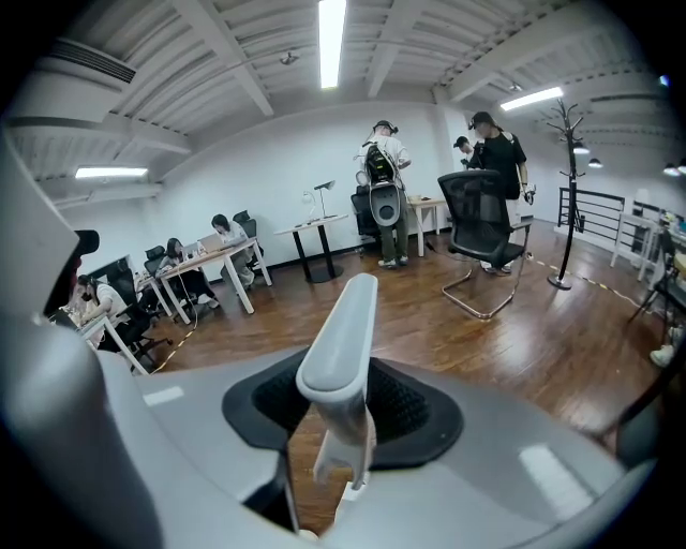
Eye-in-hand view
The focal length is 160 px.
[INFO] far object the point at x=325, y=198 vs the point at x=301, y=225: the point at x=325, y=198
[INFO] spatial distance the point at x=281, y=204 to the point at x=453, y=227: 249cm
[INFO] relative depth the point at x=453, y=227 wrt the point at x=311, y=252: -177cm
